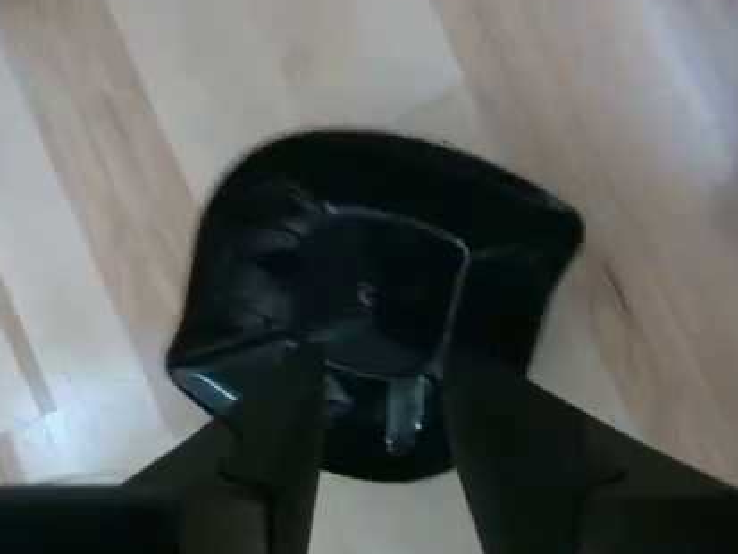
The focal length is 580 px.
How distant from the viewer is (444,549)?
16.6 cm

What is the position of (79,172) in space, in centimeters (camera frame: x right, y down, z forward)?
(-9.7, -3.5, 19.0)

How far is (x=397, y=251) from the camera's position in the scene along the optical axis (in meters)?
0.13

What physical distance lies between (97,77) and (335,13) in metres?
0.08

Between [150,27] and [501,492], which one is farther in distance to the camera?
[150,27]

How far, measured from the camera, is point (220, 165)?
0.570ft

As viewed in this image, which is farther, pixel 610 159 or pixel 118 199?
pixel 118 199

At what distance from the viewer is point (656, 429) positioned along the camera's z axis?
145 millimetres

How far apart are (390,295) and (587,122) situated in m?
0.06

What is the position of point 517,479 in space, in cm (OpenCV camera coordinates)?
(1.9, 2.6, 7.6)

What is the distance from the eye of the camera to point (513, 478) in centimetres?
7.8

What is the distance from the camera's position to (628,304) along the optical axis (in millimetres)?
144

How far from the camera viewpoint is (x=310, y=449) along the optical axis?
0.279 feet

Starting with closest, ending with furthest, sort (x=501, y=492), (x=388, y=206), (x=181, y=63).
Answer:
(x=501, y=492)
(x=388, y=206)
(x=181, y=63)

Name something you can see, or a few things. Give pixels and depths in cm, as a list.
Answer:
- rounded plate [372,329]: 13.3 cm

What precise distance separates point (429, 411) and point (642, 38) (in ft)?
0.32

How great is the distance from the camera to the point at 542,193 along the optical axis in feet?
0.45
